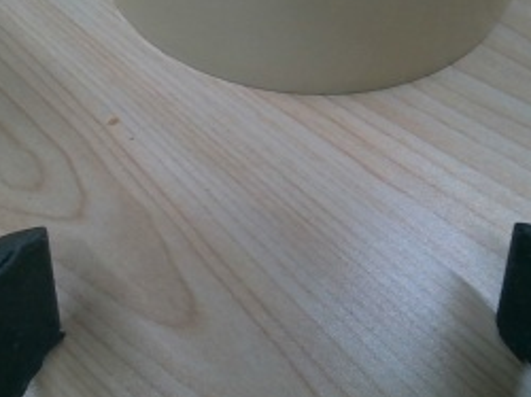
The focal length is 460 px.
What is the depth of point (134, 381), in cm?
9.1
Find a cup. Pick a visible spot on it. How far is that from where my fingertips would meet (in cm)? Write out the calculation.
Where the fingertips would meet: at (273, 234), depth ≈ 11.2 cm
Cup: at (298, 22), depth ≈ 10.5 cm
Forward = object depth - fingertip depth = 10.5 - 11.2 = -0.7 cm
Right of the fingertips ≈ 0.5 cm
Down from the fingertips ≈ -4.9 cm
Total distance = √(forward² + right² + down²) = √((-0.7)² + 0.5² + (-4.9)²) = 5.0 cm
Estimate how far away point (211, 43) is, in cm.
11.8
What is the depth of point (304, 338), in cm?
9.5
